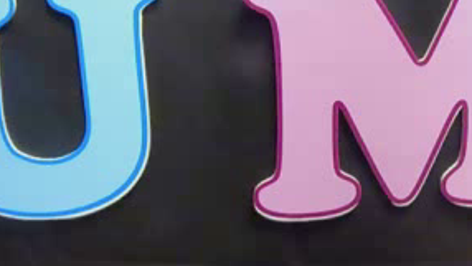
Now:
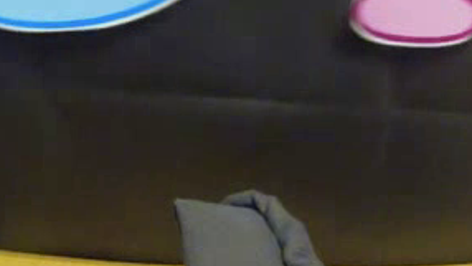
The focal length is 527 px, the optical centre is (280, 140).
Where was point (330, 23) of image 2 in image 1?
[242, 205]
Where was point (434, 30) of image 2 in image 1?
[323, 206]
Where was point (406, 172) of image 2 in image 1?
out of view
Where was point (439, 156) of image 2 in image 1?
out of view
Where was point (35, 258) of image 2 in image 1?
out of view
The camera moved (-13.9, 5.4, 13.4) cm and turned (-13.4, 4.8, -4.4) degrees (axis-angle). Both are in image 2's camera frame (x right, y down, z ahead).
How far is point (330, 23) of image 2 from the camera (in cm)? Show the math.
Match in image 1: (242, 205)
Lens distortion: too large to triangulate
Estimated depth: about 44.6 cm
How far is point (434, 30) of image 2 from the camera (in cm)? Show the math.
Match in image 1: (323, 206)
Lens distortion: too large to triangulate
Estimated depth: about 44.8 cm
